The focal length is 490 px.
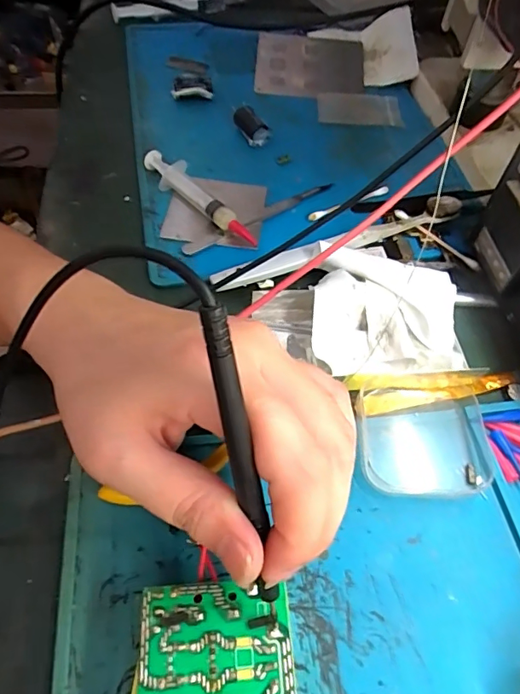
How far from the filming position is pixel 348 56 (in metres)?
0.463

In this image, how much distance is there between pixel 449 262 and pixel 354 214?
0.248ft

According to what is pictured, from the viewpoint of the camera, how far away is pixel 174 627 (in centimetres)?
18.8

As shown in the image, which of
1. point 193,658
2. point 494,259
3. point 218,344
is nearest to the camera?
point 218,344

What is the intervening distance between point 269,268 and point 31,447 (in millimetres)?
168

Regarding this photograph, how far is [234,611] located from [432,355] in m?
0.181

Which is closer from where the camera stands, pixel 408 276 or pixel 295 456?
pixel 295 456

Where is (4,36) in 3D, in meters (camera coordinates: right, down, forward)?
(-0.447, -0.544, 0.865)

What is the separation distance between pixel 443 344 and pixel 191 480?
0.195 m

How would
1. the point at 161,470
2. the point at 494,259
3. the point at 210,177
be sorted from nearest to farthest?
1. the point at 161,470
2. the point at 494,259
3. the point at 210,177

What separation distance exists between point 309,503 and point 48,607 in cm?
13.6

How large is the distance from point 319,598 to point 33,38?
3.375ft

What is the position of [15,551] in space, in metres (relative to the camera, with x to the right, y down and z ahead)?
(-0.109, 0.091, 0.220)

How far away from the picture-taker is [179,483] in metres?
0.159

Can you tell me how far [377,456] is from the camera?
0.254 m

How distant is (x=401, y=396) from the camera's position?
0.277 m

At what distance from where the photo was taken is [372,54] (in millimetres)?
464

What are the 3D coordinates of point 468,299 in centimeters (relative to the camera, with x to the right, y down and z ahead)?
(13.2, -3.0, 31.4)

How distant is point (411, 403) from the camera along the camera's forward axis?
276 mm

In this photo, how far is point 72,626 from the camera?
0.672ft

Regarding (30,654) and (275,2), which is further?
(275,2)

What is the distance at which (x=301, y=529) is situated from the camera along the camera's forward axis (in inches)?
5.93

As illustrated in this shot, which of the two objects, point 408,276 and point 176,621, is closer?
point 176,621
